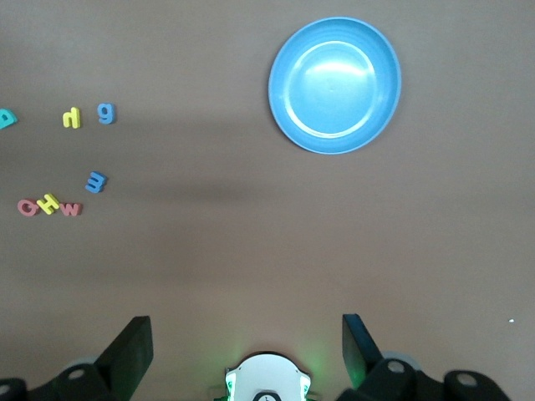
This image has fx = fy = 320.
<question>The blue plate — how wide is it in reality?
(A) 4 in (B) 17 in (C) 8 in (D) 36 in</question>
<answer>(C) 8 in</answer>
